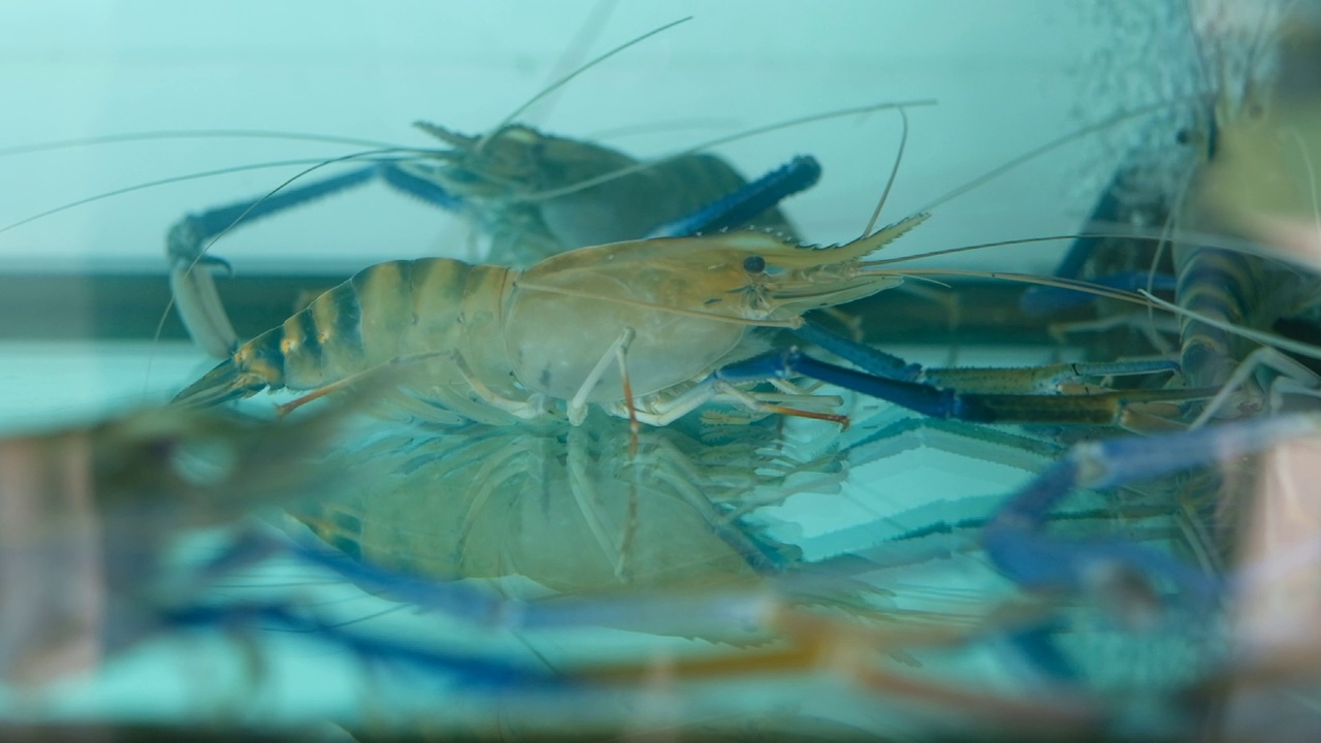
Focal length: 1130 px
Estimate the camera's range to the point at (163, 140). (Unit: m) 0.401 meters
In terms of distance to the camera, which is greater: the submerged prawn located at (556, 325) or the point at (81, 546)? the submerged prawn located at (556, 325)
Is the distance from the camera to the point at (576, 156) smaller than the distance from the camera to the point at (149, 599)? no
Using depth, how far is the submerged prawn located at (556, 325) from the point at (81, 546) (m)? 0.133 meters
